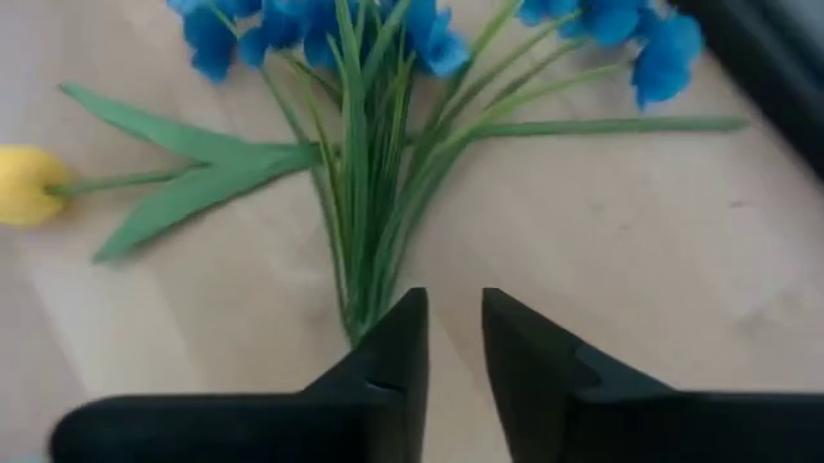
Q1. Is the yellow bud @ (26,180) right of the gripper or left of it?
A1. Left

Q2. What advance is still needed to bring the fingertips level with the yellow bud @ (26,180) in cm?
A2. About 6.3cm

